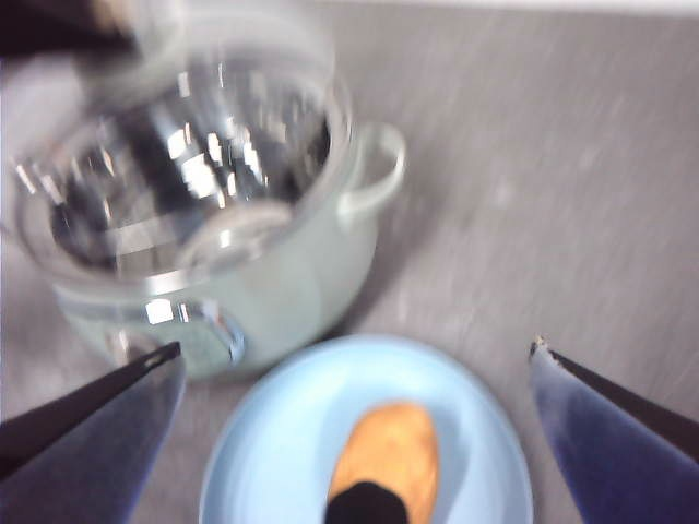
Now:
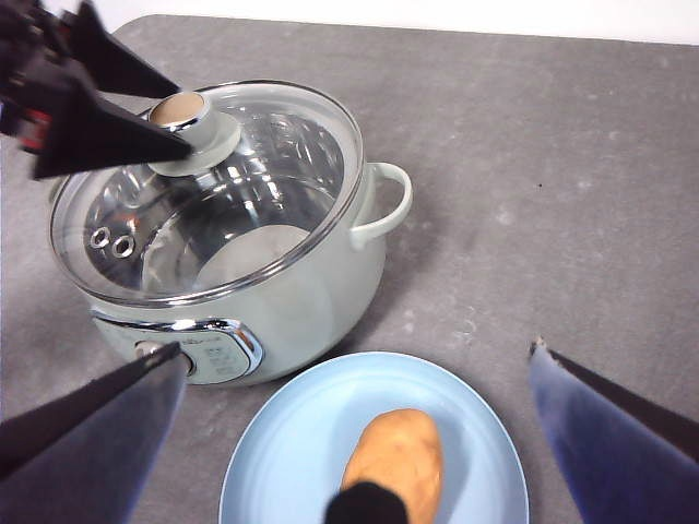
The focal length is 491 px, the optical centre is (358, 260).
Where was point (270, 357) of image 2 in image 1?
[252, 347]
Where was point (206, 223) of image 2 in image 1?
[183, 200]
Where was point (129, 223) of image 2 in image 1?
[100, 200]
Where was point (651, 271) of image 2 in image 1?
[661, 249]
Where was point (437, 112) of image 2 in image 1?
[432, 80]
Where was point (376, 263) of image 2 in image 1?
[367, 242]
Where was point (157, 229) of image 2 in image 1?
[129, 206]
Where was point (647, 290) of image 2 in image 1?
[657, 270]
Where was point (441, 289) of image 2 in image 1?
[437, 270]
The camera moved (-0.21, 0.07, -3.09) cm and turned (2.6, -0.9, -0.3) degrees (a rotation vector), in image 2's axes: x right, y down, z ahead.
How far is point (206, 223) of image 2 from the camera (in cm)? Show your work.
Match in image 1: (183, 200)
Lens distortion: small
Corrected for the turn = (183, 200) rotated by (-2.6, 0.9, 0.3) degrees = (193, 222)
Parallax in x = 193 − 206 = -13 px
Pixels from centre = 193 − 358 = -165 px
Depth = (focal length × move right − pixels from centre × move ahead) ÷ parallax = (491 × (-0.21) − (-165) × (-3.09)) ÷ (-13) = (-103.11 − 509.85) ÷ (-13) = -612.96 ÷ (-13) = 47.2 cm
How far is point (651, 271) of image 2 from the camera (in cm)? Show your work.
Match in image 1: (661, 249)
Lens distortion: small
Corrected for the turn = (661, 249) rotated by (-2.6, 0.9, 0.3) degrees = (672, 273)
Parallax in x = 672 − 651 = 21 px
Pixels from centre = 672 − 358 = 314 px
Depth = (focal length × move right − pixels from centre × move ahead) ÷ parallax = (491 × (-0.21) − 314 × (-3.09)) ÷ 21 = (-103.11 − (-970.26)) ÷ 21 = 867.15 ÷ 21 = 41.3 cm
